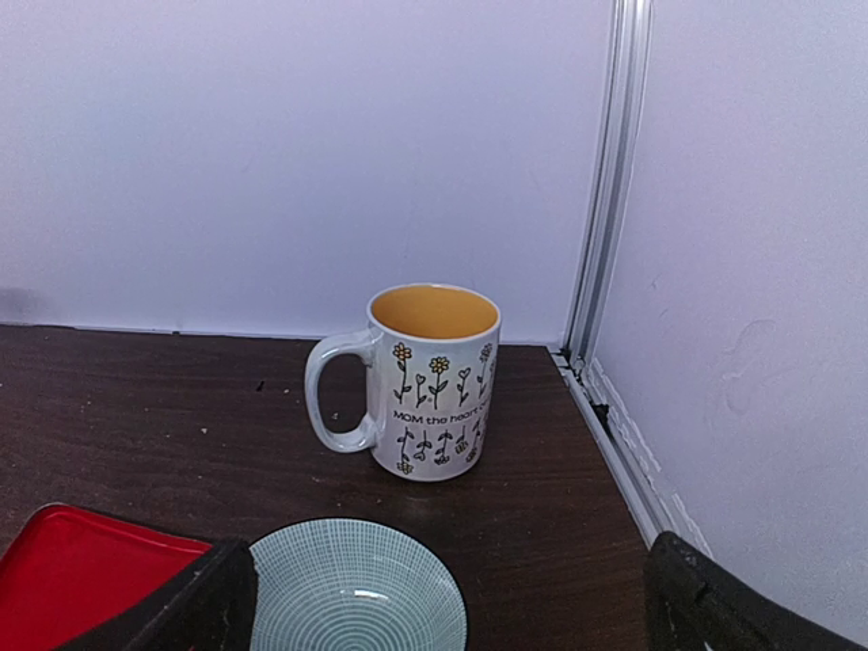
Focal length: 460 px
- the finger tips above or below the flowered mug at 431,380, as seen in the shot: Below.
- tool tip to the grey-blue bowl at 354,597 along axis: 67 millimeters.
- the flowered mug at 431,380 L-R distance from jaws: Left: 7 millimeters.
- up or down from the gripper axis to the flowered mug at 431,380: Down.
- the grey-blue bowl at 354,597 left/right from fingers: Left: 46 millimeters.
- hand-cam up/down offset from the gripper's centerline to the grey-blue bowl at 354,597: Down: 122 millimeters.
